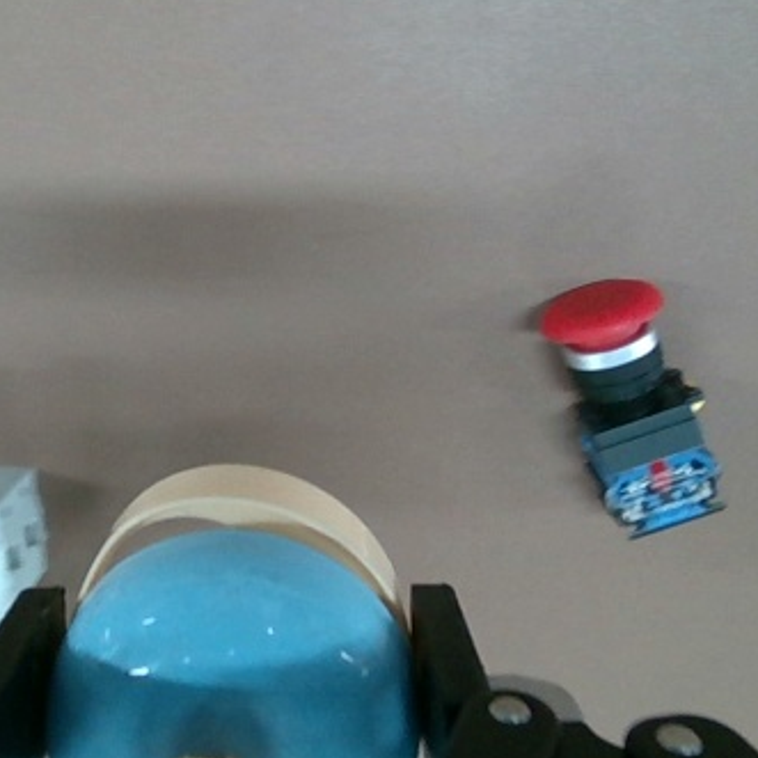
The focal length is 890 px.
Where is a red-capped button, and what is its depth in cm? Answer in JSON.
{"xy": [605, 314], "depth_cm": 27.1}
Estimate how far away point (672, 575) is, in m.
0.32
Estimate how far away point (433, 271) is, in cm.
30.2
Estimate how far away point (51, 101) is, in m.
0.30
